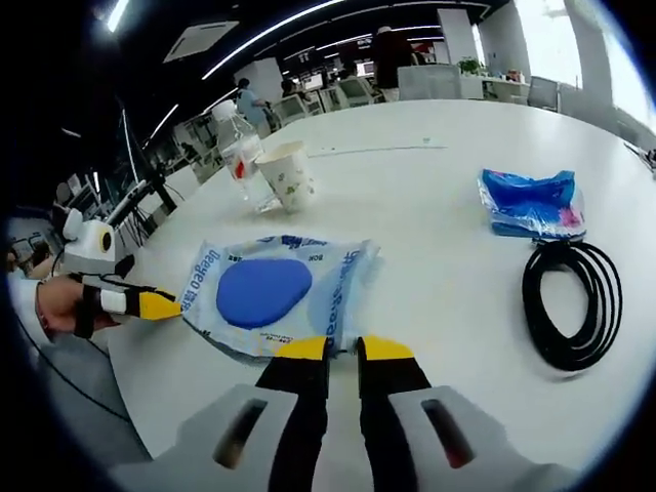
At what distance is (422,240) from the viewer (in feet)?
0.611

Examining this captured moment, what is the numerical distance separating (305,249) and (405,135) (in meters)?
0.344

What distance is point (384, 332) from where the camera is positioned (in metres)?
0.135

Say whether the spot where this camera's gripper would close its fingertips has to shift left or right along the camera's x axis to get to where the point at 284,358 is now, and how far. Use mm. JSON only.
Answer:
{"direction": "left", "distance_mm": 36}

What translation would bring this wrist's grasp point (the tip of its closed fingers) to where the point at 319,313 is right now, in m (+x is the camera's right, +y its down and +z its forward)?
(-0.025, -0.002, 0.021)

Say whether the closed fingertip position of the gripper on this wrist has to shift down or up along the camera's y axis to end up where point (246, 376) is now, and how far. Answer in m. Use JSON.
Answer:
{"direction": "down", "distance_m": 0.050}

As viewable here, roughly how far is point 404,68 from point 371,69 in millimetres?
1875

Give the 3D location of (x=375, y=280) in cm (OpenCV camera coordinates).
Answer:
(3.0, 3.3, 17.0)

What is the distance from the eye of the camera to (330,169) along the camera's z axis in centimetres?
36.2

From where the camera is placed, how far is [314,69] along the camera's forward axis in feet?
8.841

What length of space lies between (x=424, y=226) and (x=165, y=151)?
19.623 feet

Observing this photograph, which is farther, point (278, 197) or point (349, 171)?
point (349, 171)

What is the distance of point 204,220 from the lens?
1.245ft

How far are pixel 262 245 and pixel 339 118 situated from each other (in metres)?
0.689

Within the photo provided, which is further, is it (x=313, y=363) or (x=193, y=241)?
(x=193, y=241)

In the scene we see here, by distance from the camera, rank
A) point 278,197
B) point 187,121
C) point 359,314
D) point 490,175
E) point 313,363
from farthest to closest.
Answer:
point 187,121
point 278,197
point 490,175
point 359,314
point 313,363

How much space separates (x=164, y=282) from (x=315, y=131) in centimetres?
61.4

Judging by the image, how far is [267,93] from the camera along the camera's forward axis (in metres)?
4.548

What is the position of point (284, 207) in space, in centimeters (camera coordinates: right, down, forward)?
(-7.4, -4.3, 28.6)

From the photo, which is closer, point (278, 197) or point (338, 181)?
point (278, 197)

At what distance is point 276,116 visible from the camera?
302.4 centimetres

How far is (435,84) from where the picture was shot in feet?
3.489

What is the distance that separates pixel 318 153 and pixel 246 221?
0.763 ft

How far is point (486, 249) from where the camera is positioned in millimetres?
155

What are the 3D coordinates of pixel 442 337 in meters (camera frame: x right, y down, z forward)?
(0.067, 0.064, 0.119)

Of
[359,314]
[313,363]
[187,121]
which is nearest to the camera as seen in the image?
[313,363]

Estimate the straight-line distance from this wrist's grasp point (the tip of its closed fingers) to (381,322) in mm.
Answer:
24
